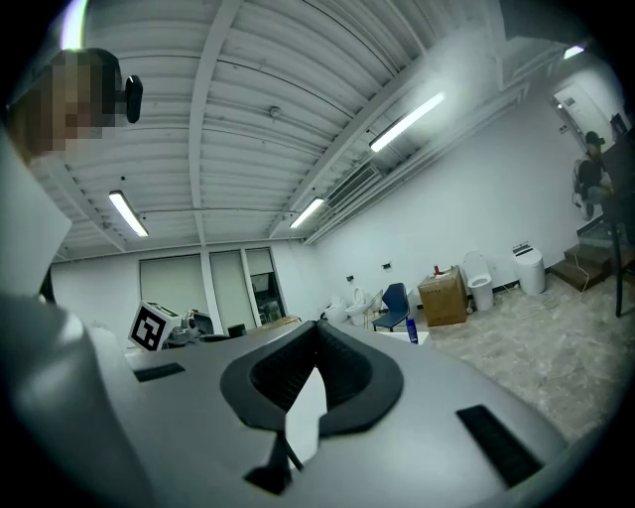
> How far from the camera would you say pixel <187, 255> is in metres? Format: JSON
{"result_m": 2.8}
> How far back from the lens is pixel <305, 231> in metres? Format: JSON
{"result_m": 4.5}
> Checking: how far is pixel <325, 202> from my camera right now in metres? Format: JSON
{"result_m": 3.2}
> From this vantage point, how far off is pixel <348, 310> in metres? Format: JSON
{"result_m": 3.2}
